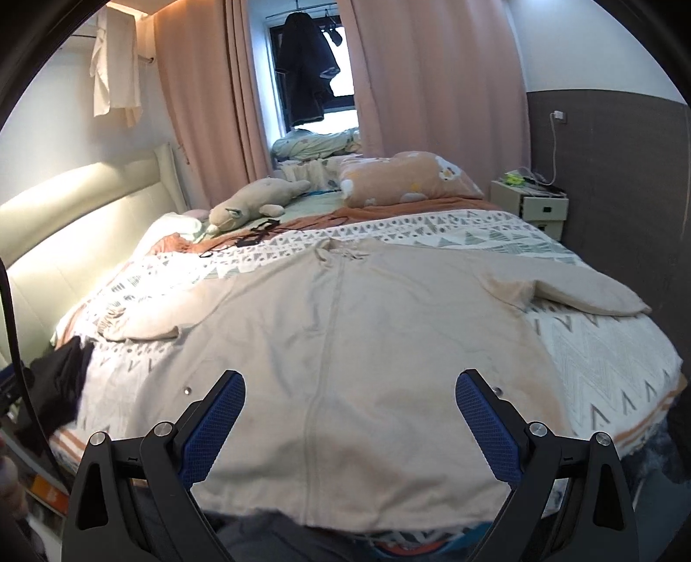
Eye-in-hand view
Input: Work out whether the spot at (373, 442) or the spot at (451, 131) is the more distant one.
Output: The spot at (451, 131)
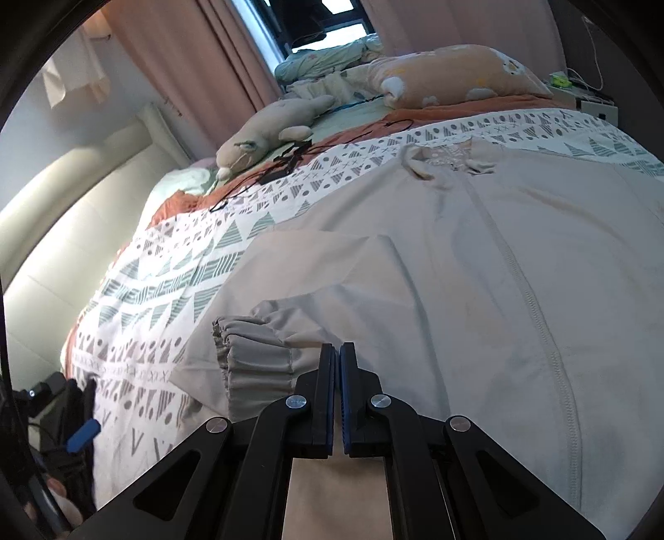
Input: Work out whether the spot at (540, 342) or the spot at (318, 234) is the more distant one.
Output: The spot at (318, 234)
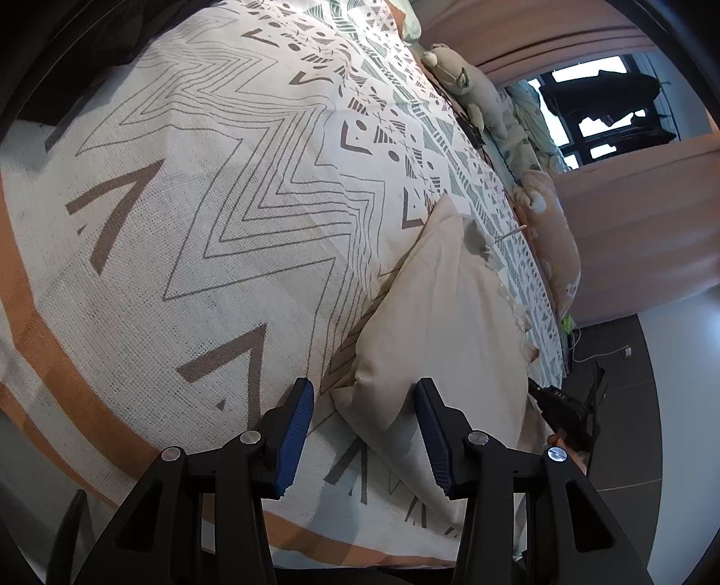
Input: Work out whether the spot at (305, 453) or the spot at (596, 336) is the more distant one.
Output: The spot at (596, 336)
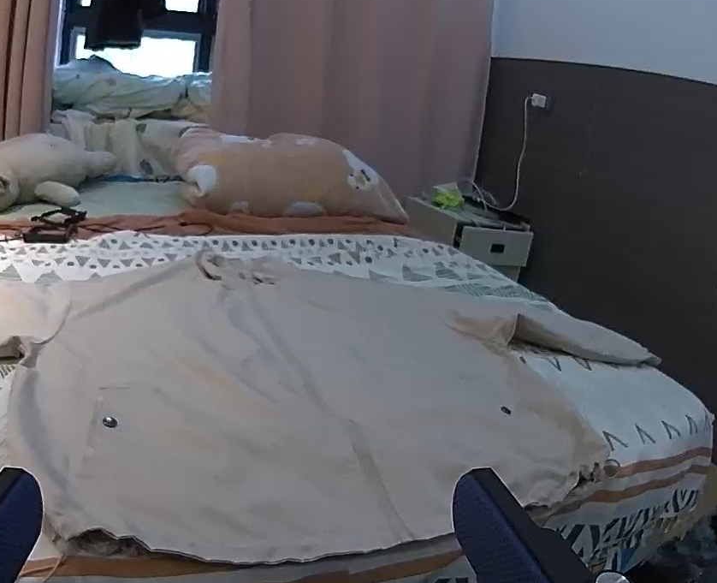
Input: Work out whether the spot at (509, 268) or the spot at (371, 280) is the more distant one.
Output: The spot at (509, 268)
